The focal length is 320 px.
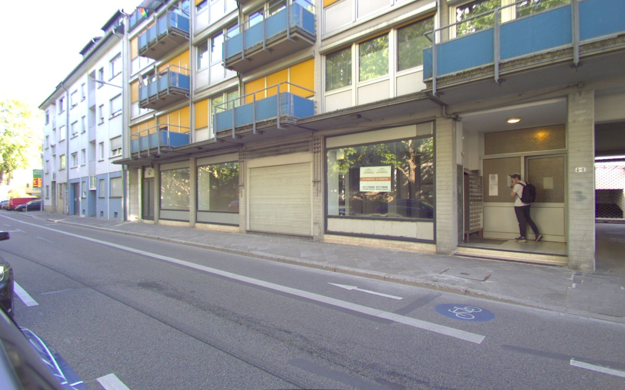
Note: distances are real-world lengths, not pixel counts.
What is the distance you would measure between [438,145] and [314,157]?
3.77 meters

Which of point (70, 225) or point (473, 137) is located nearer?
point (473, 137)

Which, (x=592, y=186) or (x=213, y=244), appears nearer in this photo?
(x=592, y=186)

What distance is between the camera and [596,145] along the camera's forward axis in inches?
238

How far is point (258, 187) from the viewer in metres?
12.7

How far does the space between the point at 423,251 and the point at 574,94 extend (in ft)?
14.6

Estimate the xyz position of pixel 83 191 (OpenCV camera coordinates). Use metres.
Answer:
(-19.52, -0.23, 28.34)

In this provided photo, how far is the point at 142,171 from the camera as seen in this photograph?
19.8 metres

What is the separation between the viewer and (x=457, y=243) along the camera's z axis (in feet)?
25.8

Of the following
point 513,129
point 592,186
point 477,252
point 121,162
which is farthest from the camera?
point 121,162

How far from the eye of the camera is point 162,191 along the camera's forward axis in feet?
61.0

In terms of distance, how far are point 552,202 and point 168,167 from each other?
1685 centimetres

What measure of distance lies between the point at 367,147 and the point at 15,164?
94514mm

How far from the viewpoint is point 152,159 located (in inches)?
684

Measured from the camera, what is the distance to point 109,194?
2357 cm

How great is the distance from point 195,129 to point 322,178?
8.40 meters

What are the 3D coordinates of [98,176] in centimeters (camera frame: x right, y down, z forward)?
(-1623, -131, 2523)

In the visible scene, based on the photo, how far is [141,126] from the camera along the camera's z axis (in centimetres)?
2007

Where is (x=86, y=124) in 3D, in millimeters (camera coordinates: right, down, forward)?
(-18868, -5755, 27651)

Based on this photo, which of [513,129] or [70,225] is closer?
[513,129]

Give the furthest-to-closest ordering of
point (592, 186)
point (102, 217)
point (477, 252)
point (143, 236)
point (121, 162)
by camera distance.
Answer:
point (102, 217), point (121, 162), point (143, 236), point (477, 252), point (592, 186)

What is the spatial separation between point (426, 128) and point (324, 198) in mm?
3750

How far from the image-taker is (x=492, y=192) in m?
9.40
